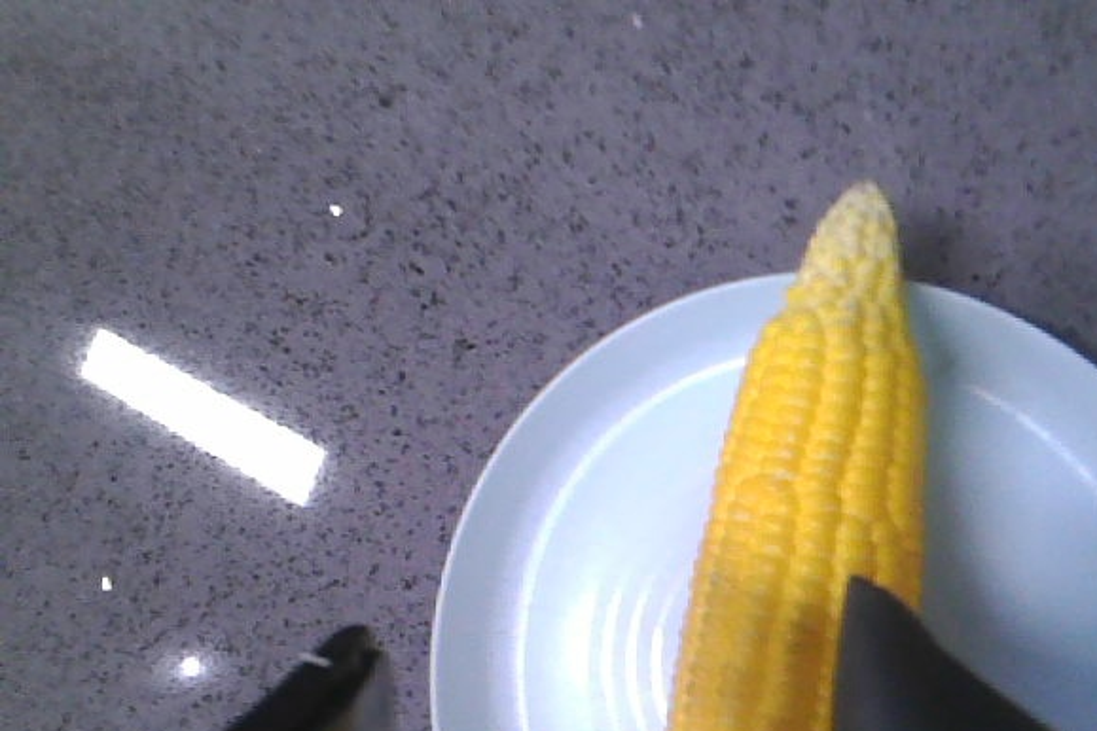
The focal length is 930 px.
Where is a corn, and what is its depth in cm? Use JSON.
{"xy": [819, 474], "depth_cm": 18.2}
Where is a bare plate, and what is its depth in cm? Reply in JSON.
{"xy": [1067, 512], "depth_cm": 20.0}
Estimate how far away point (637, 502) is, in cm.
24.7
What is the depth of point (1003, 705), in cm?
8.8
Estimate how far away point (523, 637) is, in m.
0.246
